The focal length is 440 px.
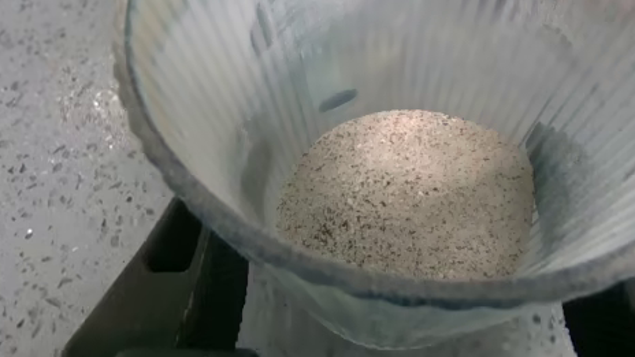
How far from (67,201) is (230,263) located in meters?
0.11

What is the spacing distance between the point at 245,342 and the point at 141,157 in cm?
8.3

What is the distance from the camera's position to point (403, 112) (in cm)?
15.7

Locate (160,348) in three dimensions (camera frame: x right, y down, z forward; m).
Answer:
(-0.023, 0.025, 0.069)

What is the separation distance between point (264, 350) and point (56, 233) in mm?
89

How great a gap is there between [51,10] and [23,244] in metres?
0.12

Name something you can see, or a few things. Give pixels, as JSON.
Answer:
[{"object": "cup", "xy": [434, 75]}]

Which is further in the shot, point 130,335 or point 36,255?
point 36,255

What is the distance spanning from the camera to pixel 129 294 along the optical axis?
0.08 meters

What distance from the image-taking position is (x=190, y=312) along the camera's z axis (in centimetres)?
7.4

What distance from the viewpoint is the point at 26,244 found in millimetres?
168

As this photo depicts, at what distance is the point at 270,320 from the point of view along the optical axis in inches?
5.80

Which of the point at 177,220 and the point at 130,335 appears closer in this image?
the point at 130,335

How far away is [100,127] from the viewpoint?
18.7 centimetres

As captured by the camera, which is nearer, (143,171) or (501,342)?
(501,342)

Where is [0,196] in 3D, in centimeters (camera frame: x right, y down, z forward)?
(-11.9, 0.6, 17.8)

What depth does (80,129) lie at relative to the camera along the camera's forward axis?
0.615 feet

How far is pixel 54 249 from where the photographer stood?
6.54 inches
